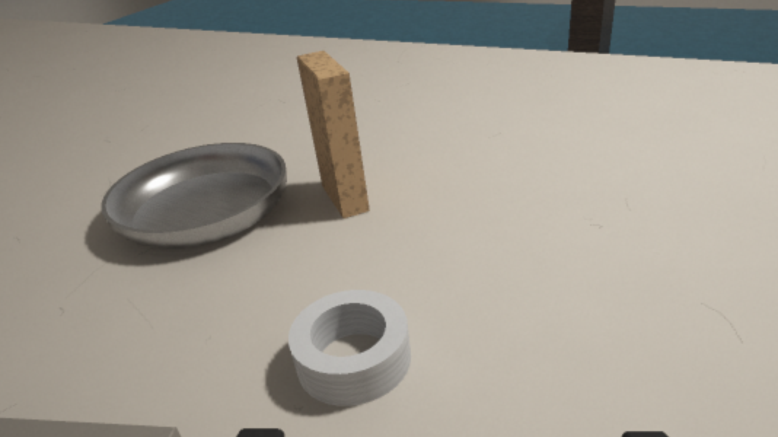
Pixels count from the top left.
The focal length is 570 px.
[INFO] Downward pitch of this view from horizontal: 33°
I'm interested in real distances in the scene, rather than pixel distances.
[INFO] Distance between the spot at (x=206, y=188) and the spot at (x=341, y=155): 11.7 cm
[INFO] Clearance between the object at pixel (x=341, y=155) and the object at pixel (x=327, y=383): 9.1 cm
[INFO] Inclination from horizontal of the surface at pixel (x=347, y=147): 90°
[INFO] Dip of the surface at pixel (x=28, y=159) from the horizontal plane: 0°
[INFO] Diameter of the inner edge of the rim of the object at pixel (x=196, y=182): 10.6 cm
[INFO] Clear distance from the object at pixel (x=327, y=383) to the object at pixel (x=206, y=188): 9.4 cm
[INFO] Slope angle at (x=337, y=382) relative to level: 90°
